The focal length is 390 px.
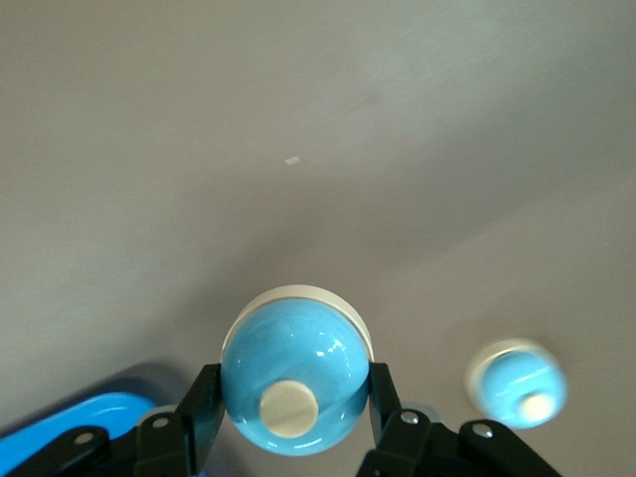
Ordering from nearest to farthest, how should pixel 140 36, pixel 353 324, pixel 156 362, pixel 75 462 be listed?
pixel 75 462 → pixel 353 324 → pixel 140 36 → pixel 156 362

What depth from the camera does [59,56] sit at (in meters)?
0.261

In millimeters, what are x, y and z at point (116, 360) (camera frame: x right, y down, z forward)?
(-166, 98, 312)

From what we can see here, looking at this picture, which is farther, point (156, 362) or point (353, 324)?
point (156, 362)

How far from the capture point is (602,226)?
11.20 inches

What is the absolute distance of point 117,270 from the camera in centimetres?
29.6

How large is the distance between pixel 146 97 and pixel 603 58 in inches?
12.37

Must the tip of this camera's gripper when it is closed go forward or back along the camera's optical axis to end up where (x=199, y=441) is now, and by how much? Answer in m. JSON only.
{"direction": "back", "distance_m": 0.041}

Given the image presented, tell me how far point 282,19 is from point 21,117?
0.197m

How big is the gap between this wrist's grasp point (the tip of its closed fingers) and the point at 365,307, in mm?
145

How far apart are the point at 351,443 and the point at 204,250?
0.206 metres

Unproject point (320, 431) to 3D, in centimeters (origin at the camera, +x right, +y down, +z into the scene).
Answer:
(0.0, 6.7, 13.4)

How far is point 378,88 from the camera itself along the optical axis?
0.867ft

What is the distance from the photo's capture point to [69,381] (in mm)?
316

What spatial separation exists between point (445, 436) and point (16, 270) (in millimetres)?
331

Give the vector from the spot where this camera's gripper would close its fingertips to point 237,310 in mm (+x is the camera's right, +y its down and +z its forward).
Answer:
(-55, -4, 139)

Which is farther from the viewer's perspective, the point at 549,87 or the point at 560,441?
the point at 560,441

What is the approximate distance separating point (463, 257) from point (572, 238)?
0.272 feet

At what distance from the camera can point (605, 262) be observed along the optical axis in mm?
291

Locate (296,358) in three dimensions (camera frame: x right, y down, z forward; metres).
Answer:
(-0.008, 0.041, 0.133)

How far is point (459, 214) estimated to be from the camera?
284 millimetres

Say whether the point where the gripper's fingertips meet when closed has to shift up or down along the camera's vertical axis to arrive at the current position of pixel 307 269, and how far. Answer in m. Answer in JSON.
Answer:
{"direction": "up", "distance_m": 0.037}

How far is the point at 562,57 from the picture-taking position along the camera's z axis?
0.258 m

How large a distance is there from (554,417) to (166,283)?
13.31 inches

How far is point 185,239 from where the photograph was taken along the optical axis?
29.0 cm

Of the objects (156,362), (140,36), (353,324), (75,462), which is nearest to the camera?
(75,462)

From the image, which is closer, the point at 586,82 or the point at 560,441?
the point at 586,82
